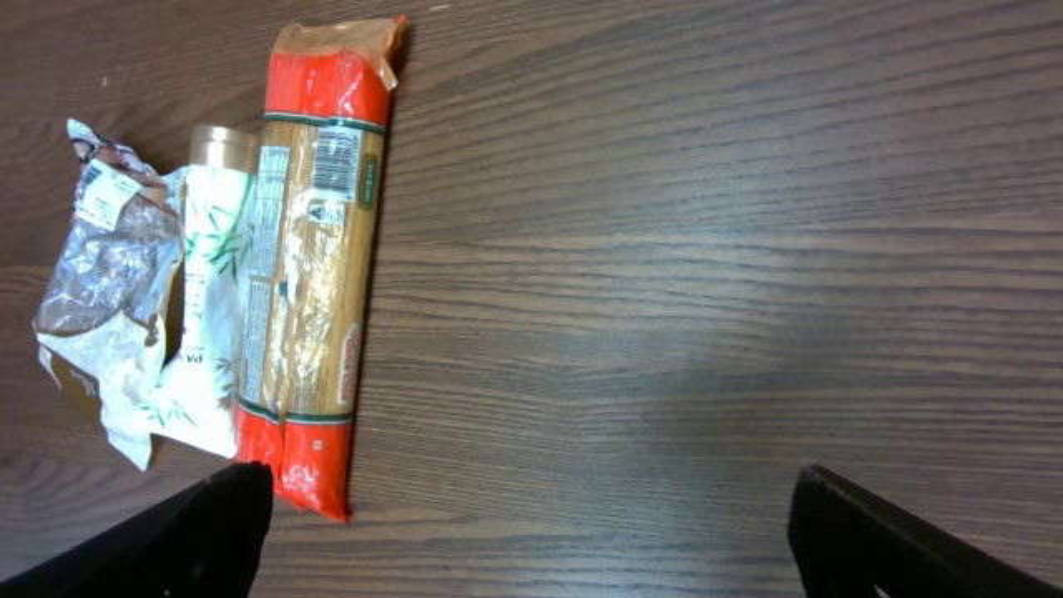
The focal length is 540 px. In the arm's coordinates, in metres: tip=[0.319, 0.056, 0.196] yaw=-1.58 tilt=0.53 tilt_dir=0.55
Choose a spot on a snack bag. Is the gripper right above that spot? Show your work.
Snack bag: at (334, 82)
Going straight down, the gripper lands at: (641, 368)
Error right in the image ≈ -0.179 m
Error up in the image ≈ 0.165 m
Image right, in the arm's axes = (cos(yaw), sin(yaw)) = (cos(-1.58), sin(-1.58)) = (-0.009, -1.000)
Image up, in the arm's axes = (-sin(yaw), cos(yaw)) = (1.000, -0.009)
Move = error right · image right + error up · image up = -0.179 · (-0.009, -1.000) + 0.165 · (1.000, -0.009) = (0.167, 0.178) m
New position = tip + move = (0.319, 0.056) + (0.167, 0.178) = (0.486, 0.234) m
Length of the move = √(0.167² + 0.178²) = 0.244 m
Lined up (within 0.02 m)? 0.244 ≥ 0.02, so no
